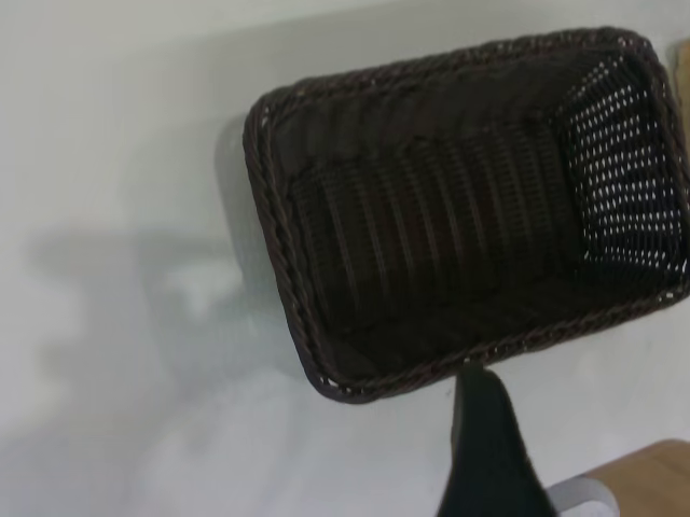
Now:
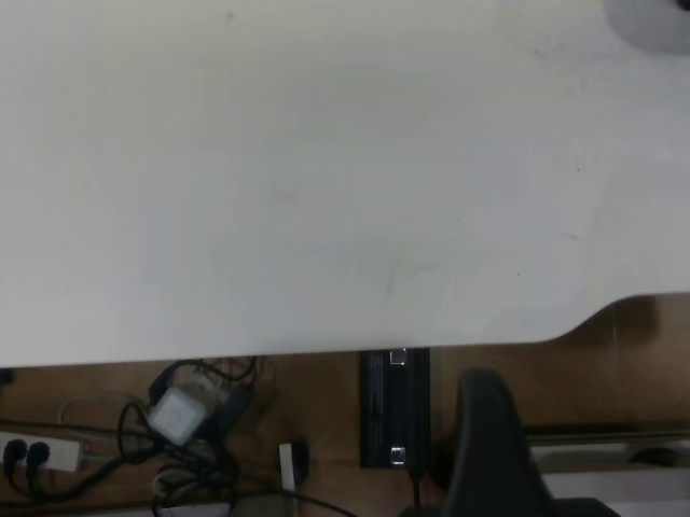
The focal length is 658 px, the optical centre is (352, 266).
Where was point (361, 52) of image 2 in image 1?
[50, 451]
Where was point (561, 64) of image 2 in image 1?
[235, 414]
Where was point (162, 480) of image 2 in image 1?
out of view
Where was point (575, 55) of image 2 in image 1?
[245, 404]
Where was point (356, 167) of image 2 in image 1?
out of view
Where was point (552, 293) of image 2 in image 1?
out of view
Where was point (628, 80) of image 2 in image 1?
[291, 414]
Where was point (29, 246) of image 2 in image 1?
out of view
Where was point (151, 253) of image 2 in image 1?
out of view
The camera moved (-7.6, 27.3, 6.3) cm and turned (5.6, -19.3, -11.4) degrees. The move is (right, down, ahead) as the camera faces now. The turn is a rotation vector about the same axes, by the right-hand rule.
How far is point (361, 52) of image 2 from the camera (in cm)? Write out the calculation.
In image 1: (50, 451)
Lens distortion: small
With the camera's turn undone = (50, 451) rotated by (-5.6, 19.3, 11.4) degrees = (251, 462)
Disparity in y = 462 − 52 = 410 px
Pixels from centre = 462 − 266 = 196 px
Depth = (focal length × move down − pixels from centre × move ahead) ÷ disparity = (658 × 27.3 − 196 × 6.3) ÷ 410 = (17963.4 − 1234.8) ÷ 410 = 16728.6 ÷ 410 = 40.8 cm
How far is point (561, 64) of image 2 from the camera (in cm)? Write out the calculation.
In image 1: (235, 414)
Lens distortion: small
With the camera's turn undone = (235, 414) rotated by (-5.6, 19.3, 11.4) degrees = (423, 477)
Disparity in y = 477 − 64 = 413 px
Pixels from centre = 477 − 266 = 211 px
Depth = (focal length × move down − pixels from centre × move ahead) ÷ disparity = (658 × 27.3 − 211 × 6.3) ÷ 413 = (17963.4 − 1329.3) ÷ 413 = 16634.1 ÷ 413 = 40.3 cm
